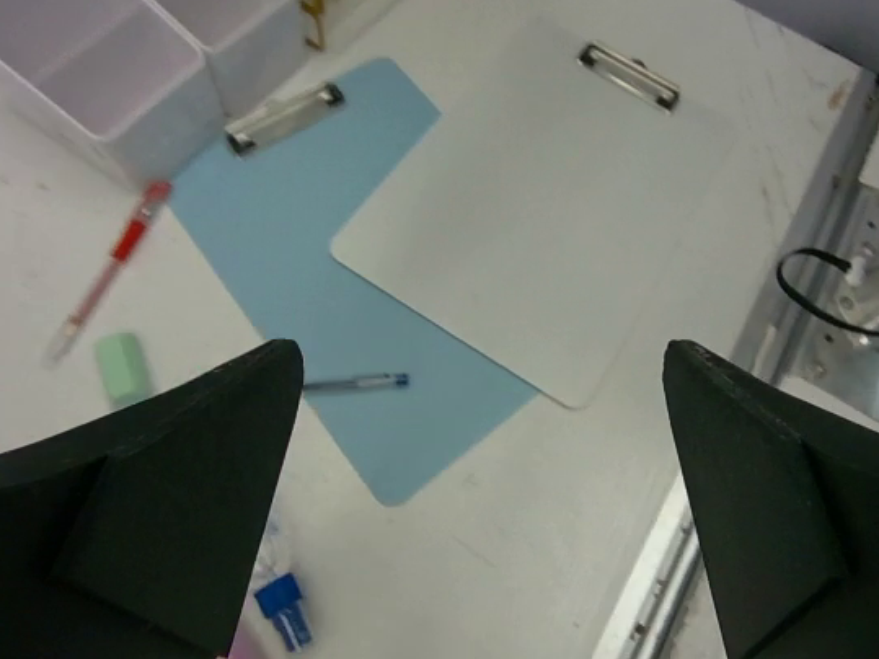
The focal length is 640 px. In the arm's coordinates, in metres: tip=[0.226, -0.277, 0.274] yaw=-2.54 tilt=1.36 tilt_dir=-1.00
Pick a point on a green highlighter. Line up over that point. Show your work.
Green highlighter: at (118, 351)
Going straight down, the gripper lands at: (440, 512)
Error right in the image ≈ -0.209 m
Error up in the image ≈ 0.090 m
Image right, in the arm's axes = (cos(yaw), sin(yaw)) = (cos(-2.54), sin(-2.54)) = (-0.824, -0.566)
Image up, in the arm's axes = (-sin(yaw), cos(yaw)) = (0.566, -0.824)
Move = error right * image right + error up * image up = -0.209 * (-0.824, -0.566) + 0.090 * (0.566, -0.824) = (0.223, 0.044) m
New position = tip + move = (0.226, -0.277) + (0.223, 0.044) = (0.449, -0.233) m
Length of the move = sqrt(0.223^2 + 0.044^2) = 0.227 m
Lined up before the move (within 0.02 m)? 0.227 >= 0.02, so no
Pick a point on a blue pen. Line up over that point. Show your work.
Blue pen: at (367, 380)
Going straight down, the gripper lands at: (440, 512)
Error right in the image ≈ -0.052 m
Error up in the image ≈ 0.082 m
Image right, in the arm's axes = (cos(yaw), sin(yaw)) = (cos(-2.54), sin(-2.54)) = (-0.824, -0.566)
Image up, in the arm's axes = (-sin(yaw), cos(yaw)) = (0.566, -0.824)
Move = error right * image right + error up * image up = -0.052 * (-0.824, -0.566) + 0.082 * (0.566, -0.824) = (0.089, -0.038) m
New position = tip + move = (0.226, -0.277) + (0.089, -0.038) = (0.315, -0.315) m
Length of the move = sqrt(0.089^2 + (-0.038)^2) = 0.097 m
Lined up before the move (within 0.02 m)? 0.097 >= 0.02, so no
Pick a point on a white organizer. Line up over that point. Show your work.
White organizer: at (79, 49)
Going straight down, the gripper lands at: (440, 512)
Error right in the image ≈ -0.246 m
Error up in the image ≈ 0.261 m
Image right, in the arm's axes = (cos(yaw), sin(yaw)) = (cos(-2.54), sin(-2.54)) = (-0.824, -0.566)
Image up, in the arm's axes = (-sin(yaw), cos(yaw)) = (0.566, -0.824)
Move = error right * image right + error up * image up = -0.246 * (-0.824, -0.566) + 0.261 * (0.566, -0.824) = (0.350, -0.076) m
New position = tip + move = (0.226, -0.277) + (0.350, -0.076) = (0.576, -0.353) m
Length of the move = sqrt(0.350^2 + (-0.076)^2) = 0.358 m
Lined up before the move (within 0.02 m)? 0.358 >= 0.02, so no
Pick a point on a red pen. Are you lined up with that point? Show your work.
Red pen: at (154, 196)
Going straight down, the gripper lands at: (440, 512)
Error right in the image ≈ -0.219 m
Error up in the image ≈ 0.212 m
Image right, in the arm's axes = (cos(yaw), sin(yaw)) = (cos(-2.54), sin(-2.54)) = (-0.824, -0.566)
Image up, in the arm's axes = (-sin(yaw), cos(yaw)) = (0.566, -0.824)
Move = error right * image right + error up * image up = -0.219 * (-0.824, -0.566) + 0.212 * (0.566, -0.824) = (0.300, -0.051) m
New position = tip + move = (0.226, -0.277) + (0.300, -0.051) = (0.526, -0.328) m
Length of the move = sqrt(0.300^2 + (-0.051)^2) = 0.304 m
Lined up (within 0.02 m)? 0.304 >= 0.02, so no
